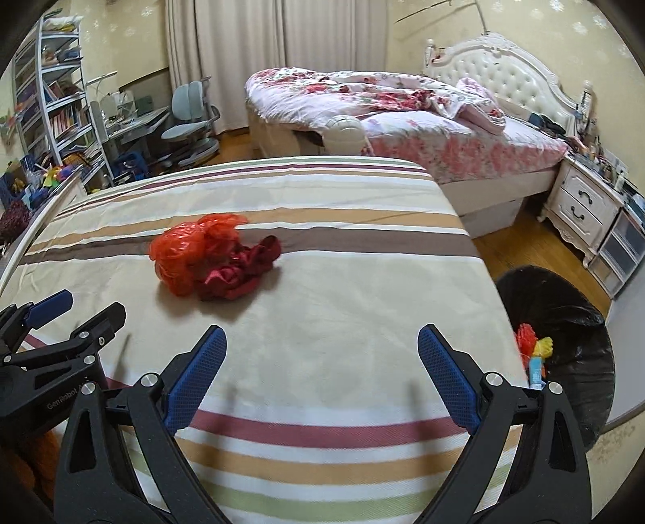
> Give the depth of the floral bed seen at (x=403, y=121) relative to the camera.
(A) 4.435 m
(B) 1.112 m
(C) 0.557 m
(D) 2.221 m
(C)
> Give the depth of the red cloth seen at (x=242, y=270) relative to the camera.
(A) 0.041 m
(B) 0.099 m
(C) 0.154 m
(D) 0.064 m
(C)
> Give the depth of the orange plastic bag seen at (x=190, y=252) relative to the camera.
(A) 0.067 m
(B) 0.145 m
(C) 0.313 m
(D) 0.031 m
(B)
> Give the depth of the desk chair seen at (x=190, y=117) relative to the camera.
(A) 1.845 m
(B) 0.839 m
(A)
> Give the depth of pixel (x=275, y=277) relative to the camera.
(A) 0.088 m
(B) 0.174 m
(B)
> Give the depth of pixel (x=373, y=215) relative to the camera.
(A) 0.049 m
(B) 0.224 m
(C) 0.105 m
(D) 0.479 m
(B)
